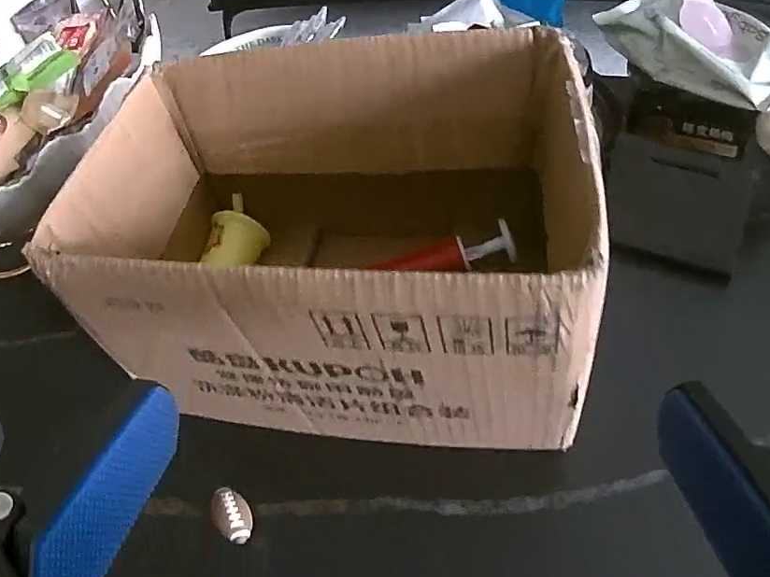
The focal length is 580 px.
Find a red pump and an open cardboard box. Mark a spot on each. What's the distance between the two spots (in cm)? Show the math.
Red pump: pixel (435, 253), depth ≈ 32.2 cm
Open cardboard box: pixel (342, 332), depth ≈ 19.6 cm
Offset in the image plane ≈ 4.1 cm
Depth offset = 32.2 - 19.6 = 12.6 cm
Distance = √(offset in the image plane² + depth offset²) = √(4.1² + 12.6²) = 13.3 cm
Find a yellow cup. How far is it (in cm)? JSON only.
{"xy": [236, 239], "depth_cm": 34.8}
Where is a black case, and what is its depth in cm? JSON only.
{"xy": [683, 183], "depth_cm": 34.0}
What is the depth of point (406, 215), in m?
0.360
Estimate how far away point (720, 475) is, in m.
0.077
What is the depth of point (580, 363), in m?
0.198
